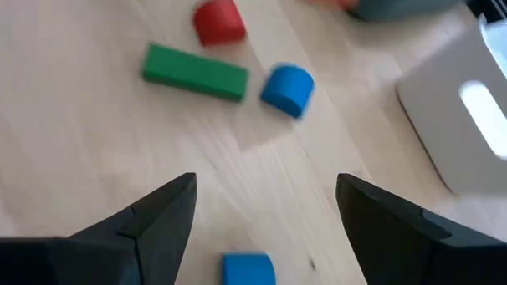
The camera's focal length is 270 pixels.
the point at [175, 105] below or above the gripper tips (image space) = above
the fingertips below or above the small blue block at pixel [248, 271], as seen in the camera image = above
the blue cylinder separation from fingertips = 0.108 m
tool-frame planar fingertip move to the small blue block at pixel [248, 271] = left by 0.006 m, down by 0.073 m
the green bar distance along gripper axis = 0.098 m
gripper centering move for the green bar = left by 0.042 m, up by 0.031 m
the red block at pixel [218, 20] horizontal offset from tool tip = left by 0.027 m
